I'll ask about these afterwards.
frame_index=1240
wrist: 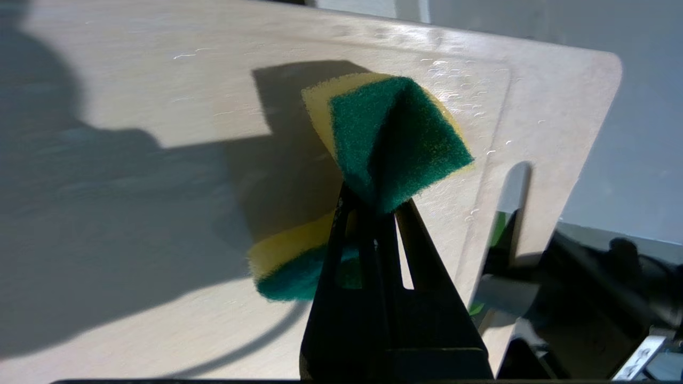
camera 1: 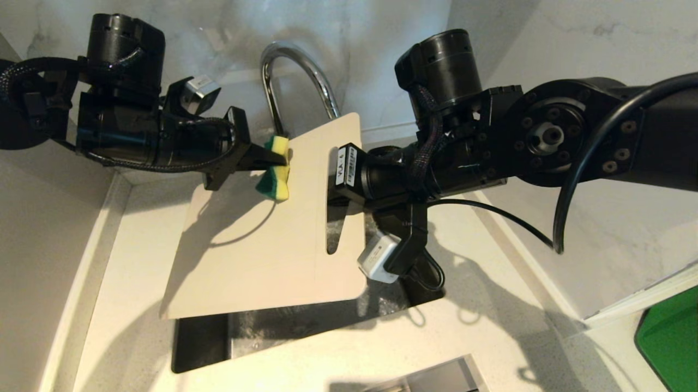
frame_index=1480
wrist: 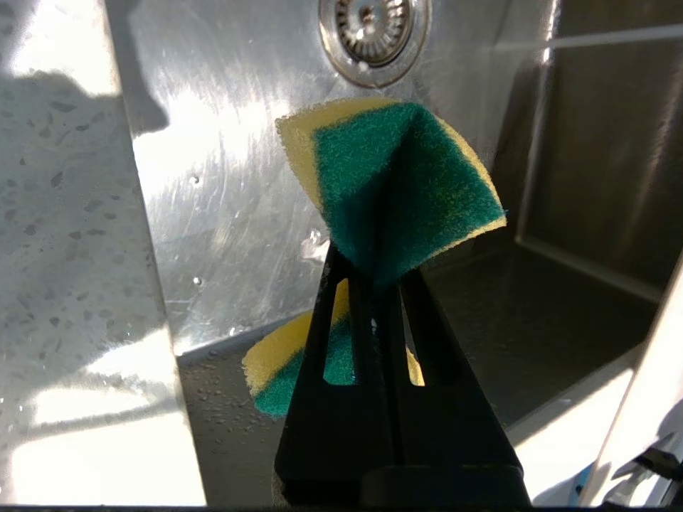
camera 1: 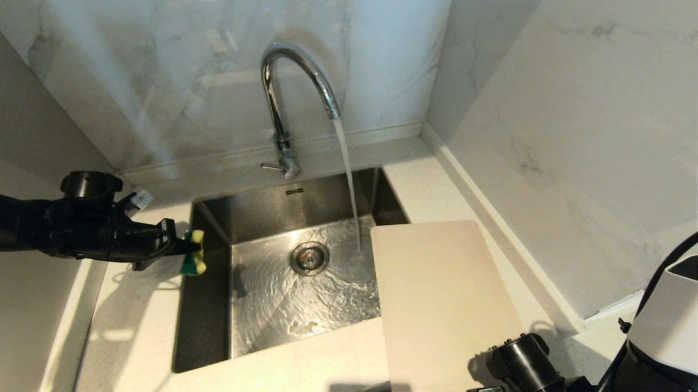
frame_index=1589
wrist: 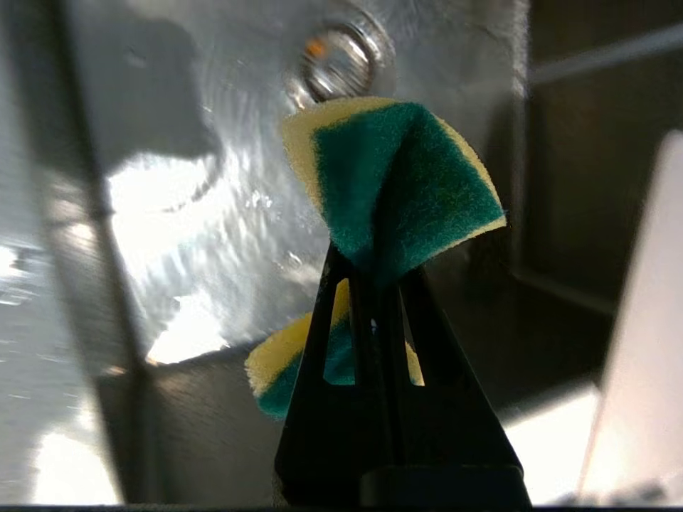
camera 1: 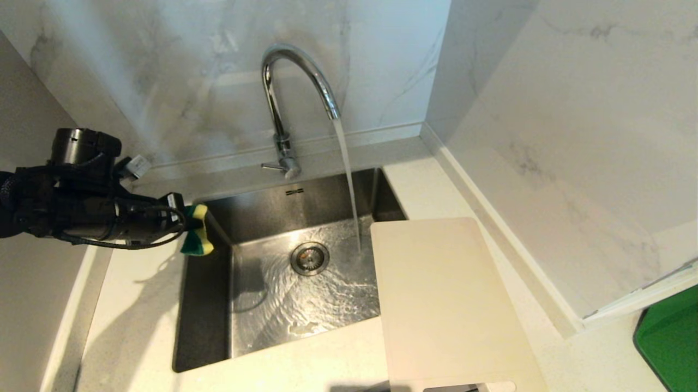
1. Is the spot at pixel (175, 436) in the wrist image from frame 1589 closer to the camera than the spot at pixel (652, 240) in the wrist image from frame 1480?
Yes
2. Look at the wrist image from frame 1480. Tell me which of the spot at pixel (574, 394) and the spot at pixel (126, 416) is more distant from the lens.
The spot at pixel (574, 394)
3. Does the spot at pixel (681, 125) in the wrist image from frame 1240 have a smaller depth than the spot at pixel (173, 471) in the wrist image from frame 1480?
No
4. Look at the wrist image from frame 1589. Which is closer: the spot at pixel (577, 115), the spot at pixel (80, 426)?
The spot at pixel (80, 426)
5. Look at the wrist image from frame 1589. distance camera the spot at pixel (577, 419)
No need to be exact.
0.38 meters
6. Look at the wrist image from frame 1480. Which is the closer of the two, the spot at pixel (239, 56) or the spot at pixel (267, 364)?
The spot at pixel (267, 364)
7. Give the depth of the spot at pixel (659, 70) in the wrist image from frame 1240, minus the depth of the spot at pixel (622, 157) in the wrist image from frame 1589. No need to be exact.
-0.09 meters
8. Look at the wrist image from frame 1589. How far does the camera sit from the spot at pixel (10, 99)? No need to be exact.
0.18 meters
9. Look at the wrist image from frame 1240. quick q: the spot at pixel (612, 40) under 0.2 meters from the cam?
No
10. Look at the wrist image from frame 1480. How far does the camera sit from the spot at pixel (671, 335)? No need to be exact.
0.41 meters
